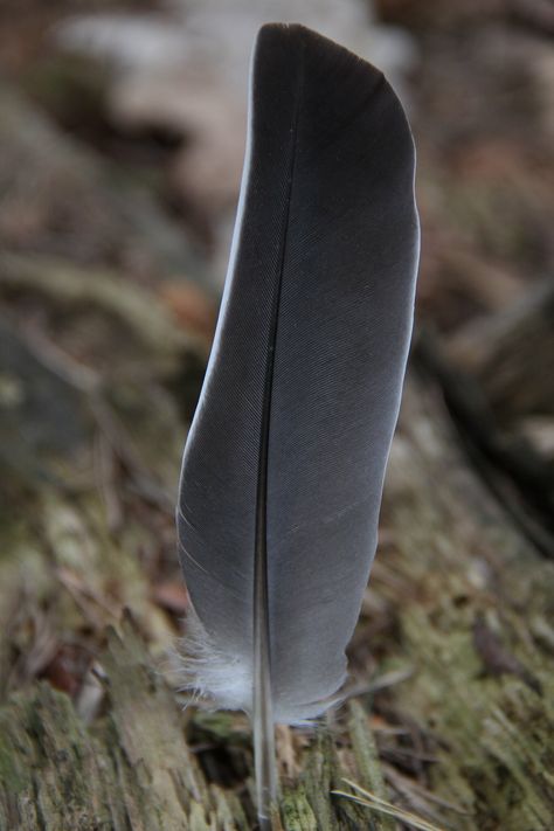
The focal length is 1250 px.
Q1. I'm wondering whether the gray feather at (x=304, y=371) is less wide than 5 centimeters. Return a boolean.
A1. True

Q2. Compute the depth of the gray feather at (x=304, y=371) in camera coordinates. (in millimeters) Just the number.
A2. 211

